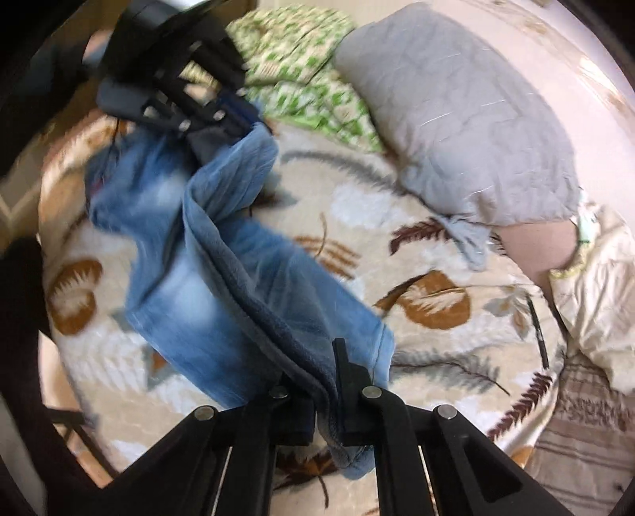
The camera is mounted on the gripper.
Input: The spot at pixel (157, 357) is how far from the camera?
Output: 20cm
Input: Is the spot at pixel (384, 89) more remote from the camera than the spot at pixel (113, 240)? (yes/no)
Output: yes
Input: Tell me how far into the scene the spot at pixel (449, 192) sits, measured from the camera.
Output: 32cm
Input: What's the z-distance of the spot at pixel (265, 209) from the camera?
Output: 31cm
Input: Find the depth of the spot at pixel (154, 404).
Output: 17cm
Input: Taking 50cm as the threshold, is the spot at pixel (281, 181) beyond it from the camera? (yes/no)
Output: no
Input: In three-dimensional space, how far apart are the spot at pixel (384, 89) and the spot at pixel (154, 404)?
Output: 56cm
